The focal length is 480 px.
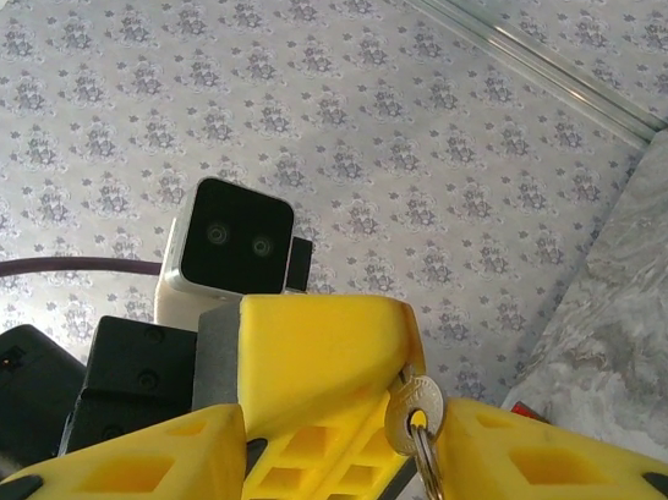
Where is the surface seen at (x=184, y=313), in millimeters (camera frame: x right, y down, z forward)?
(-56, 24, 180)

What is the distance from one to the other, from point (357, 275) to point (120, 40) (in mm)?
504

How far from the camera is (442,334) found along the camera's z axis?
693 mm

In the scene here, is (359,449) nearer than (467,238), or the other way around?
(359,449)

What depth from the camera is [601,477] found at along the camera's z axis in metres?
0.062

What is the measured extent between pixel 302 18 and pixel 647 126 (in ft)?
1.806

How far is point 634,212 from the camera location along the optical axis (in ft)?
1.991

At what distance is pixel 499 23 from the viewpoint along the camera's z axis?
71.1cm

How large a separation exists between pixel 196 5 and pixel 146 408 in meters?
0.740

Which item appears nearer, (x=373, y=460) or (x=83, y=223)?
(x=373, y=460)

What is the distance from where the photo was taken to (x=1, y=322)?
2.161ft

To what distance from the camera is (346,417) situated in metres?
0.099

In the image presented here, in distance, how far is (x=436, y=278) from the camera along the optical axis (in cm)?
70.0

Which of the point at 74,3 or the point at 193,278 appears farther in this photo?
the point at 74,3

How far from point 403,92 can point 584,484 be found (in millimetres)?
719

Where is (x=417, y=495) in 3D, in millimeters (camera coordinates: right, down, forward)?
(118, 346, 671)

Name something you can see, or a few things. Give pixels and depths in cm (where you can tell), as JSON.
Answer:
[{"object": "key", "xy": [412, 408], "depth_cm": 9.3}, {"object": "wire ring", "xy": [428, 466]}]

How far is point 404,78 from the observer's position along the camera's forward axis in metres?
0.727
